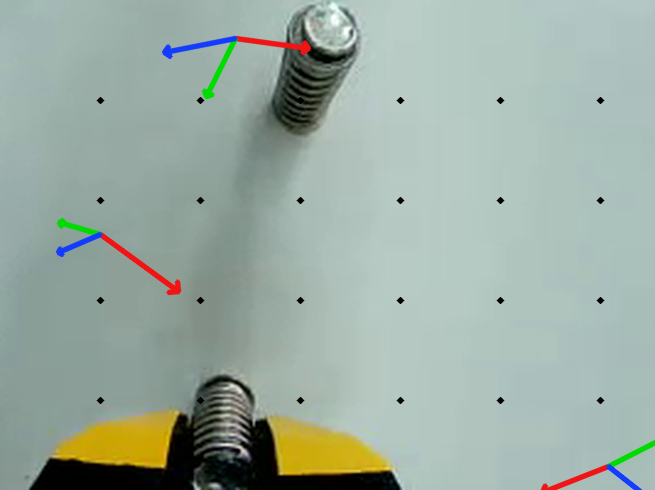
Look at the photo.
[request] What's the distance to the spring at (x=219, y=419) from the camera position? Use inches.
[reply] 4.2 in
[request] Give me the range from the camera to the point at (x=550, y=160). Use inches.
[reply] 6.8 in
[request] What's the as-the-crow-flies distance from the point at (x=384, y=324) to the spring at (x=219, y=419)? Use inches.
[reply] 2.6 in
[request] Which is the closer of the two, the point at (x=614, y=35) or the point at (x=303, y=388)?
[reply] the point at (x=303, y=388)
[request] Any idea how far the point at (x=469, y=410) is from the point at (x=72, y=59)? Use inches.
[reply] 6.8 in
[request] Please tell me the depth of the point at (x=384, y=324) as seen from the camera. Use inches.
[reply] 6.3 in
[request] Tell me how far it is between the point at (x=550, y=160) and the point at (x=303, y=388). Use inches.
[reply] 4.4 in
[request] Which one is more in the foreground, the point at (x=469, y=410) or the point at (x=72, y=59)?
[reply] the point at (x=72, y=59)
